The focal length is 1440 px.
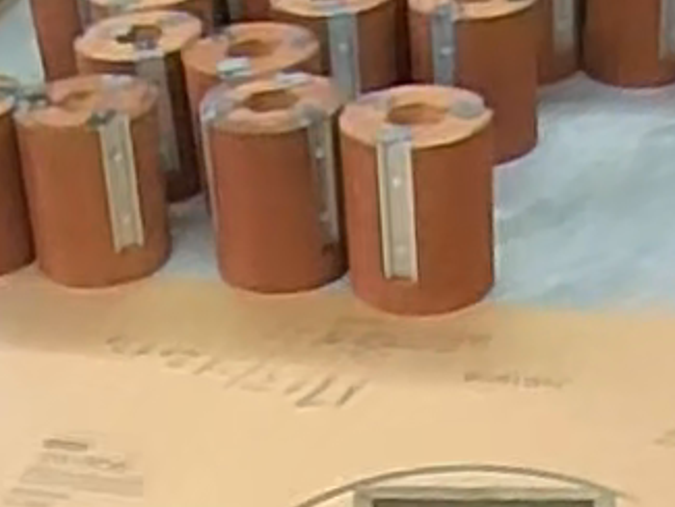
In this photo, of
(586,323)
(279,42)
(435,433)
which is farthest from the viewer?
(279,42)

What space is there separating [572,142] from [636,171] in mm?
59

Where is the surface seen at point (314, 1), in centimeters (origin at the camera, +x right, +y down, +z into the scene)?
(-1.4, -15.6, 90.7)

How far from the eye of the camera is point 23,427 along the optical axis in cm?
70.1

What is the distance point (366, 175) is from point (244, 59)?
12.9 centimetres

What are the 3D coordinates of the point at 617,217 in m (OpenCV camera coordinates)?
(0.163, -0.021, 0.847)

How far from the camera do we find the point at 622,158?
0.914 m

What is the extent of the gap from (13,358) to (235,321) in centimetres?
12.0

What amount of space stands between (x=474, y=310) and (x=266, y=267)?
0.117m

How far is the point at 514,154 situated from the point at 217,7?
0.223 metres

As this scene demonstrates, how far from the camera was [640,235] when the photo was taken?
0.830 meters

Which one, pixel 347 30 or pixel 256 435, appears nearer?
pixel 256 435

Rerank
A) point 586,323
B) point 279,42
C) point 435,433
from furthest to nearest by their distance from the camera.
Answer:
point 279,42, point 586,323, point 435,433

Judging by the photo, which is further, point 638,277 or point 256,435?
point 638,277

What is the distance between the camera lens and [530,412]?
2.258 feet

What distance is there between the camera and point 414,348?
74.2cm

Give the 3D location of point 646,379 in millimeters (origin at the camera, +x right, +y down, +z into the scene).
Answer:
(151, 61, 706)

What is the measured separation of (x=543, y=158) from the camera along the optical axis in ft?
3.024

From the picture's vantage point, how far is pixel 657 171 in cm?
89.4

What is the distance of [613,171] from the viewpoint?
2.949ft

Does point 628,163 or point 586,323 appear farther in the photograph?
point 628,163

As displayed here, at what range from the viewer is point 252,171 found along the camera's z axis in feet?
2.510

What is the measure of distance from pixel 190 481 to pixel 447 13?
35.1cm
